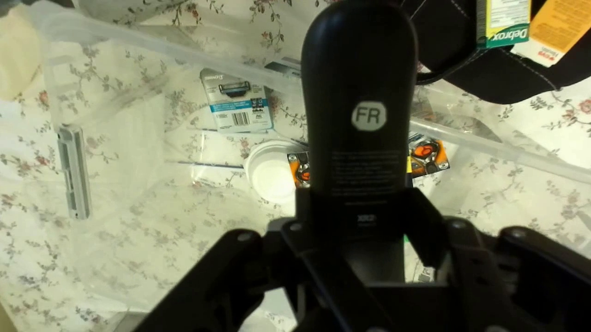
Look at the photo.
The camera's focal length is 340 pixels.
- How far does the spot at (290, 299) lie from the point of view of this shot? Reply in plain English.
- The spot at (290, 299) lies at roughly 12.1 cm from the camera.
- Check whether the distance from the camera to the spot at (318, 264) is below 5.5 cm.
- nope
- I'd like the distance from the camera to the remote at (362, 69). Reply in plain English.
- The distance between the lens and the remote at (362, 69) is 12.6 cm.
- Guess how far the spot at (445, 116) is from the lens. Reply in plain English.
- From where the picture was taken, the spot at (445, 116) is about 53.1 cm away.
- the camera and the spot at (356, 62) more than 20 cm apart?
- nope
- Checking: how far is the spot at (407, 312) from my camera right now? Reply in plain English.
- The spot at (407, 312) is at a depth of 8.6 cm.
